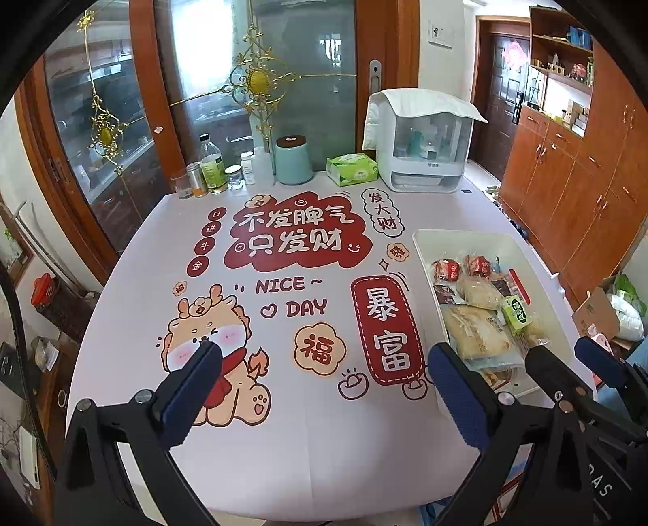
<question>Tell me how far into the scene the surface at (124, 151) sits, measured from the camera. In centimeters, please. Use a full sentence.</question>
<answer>The estimated depth of the surface at (124, 151) from the camera is 121.0 centimeters.</answer>
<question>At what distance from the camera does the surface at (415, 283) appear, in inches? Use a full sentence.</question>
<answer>The z-distance from the camera to the surface at (415, 283) is 17.1 inches.</answer>
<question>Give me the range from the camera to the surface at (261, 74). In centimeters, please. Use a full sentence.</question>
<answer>The distance between the lens and the surface at (261, 74) is 52.1 centimeters.</answer>
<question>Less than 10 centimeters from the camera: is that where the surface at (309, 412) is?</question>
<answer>no</answer>
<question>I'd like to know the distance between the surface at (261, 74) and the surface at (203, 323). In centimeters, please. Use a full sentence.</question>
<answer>The surface at (203, 323) lies at a distance from the surface at (261, 74) of about 66.3 centimeters.</answer>
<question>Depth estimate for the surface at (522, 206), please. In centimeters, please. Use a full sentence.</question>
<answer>The surface at (522, 206) lies at roughly 152.5 centimeters from the camera.</answer>
